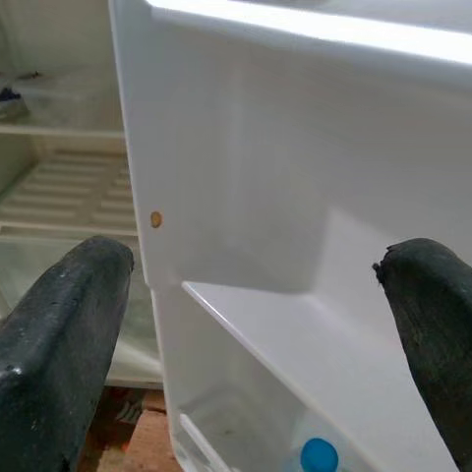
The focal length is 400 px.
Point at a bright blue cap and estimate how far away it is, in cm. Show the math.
Pixel: (320, 456)
Edge pixels: (301, 454), (337, 454)
Size in pixels = 337 - 301 = 36 px
Real size ≈ 3.2 cm
Depth = focal length · real size / size in pixels = 400 · 3.2 / 36 = 35.6 cm
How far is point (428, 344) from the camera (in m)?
0.080
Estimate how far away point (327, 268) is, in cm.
28.3
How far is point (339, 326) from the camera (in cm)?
28.9
